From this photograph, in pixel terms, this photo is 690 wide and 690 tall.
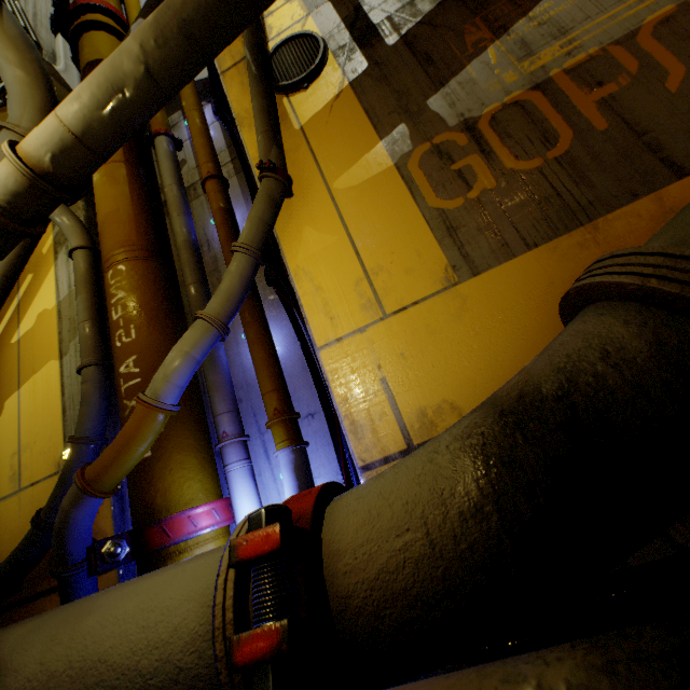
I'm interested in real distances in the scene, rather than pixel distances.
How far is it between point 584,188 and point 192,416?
12.7 feet

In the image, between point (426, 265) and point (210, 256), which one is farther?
point (210, 256)

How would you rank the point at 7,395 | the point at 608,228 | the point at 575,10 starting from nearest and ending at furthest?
the point at 608,228
the point at 575,10
the point at 7,395

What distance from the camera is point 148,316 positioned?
139 inches

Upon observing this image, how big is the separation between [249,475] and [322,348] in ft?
4.27

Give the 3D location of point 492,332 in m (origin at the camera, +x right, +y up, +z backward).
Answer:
(1.11, 0.09, -2.61)

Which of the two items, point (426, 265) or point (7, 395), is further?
point (7, 395)

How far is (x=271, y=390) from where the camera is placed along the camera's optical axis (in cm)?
311

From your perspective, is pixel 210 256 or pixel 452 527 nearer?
pixel 452 527

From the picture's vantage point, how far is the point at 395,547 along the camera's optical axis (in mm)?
1308

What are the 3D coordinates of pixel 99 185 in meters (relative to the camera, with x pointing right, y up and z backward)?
(-3.00, 1.94, -4.21)

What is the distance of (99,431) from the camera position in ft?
11.0

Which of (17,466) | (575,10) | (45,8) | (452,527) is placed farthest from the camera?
(45,8)

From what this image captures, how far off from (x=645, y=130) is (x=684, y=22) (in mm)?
1038

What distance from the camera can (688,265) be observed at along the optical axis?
3.88 ft

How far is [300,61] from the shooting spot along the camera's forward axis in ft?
13.0

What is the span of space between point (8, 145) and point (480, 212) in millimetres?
4141

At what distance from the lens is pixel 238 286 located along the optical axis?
303 centimetres

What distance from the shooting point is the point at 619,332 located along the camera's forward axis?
51.6 inches

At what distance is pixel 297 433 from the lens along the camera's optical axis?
301 centimetres

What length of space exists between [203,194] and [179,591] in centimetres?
453

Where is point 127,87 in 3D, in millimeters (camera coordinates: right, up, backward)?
(-1904, 2253, -3023)

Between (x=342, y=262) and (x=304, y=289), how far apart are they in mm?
431
